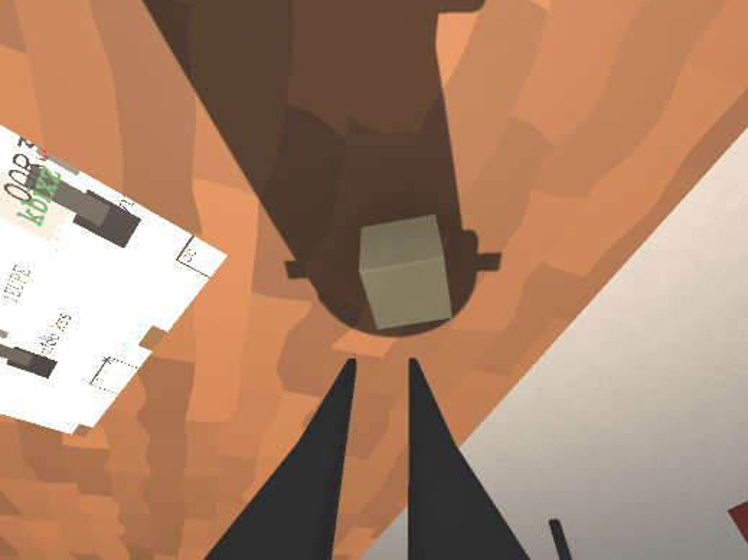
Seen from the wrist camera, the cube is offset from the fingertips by 0.007 m to the right.
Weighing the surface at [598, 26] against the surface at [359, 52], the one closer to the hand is the surface at [359, 52].
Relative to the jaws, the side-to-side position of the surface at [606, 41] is 0.075 m to the right.
